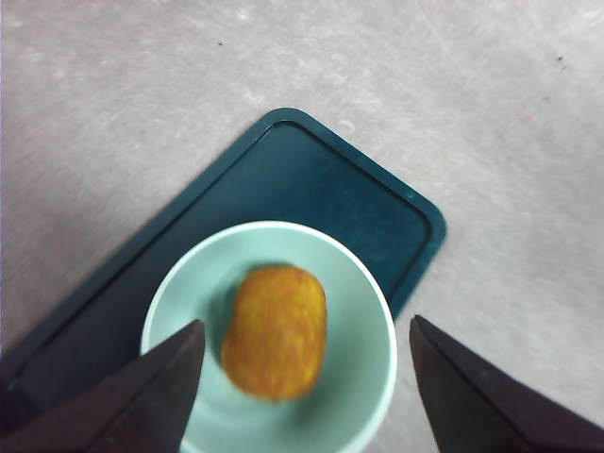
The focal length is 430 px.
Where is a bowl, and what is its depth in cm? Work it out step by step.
Position in the image: (338, 417)
Endpoints: (142, 336), (394, 336)
Size in the image = 394 - 142 = 252 px
Physical size: about 12.3 cm
Depth = focal length * physical size / size in the image = 430 * 12.3 / 252 = 21.0 cm
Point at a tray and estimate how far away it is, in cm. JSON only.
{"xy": [290, 170], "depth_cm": 31.6}
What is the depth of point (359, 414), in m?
0.21
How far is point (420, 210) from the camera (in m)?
0.32
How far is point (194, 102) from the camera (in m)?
0.33
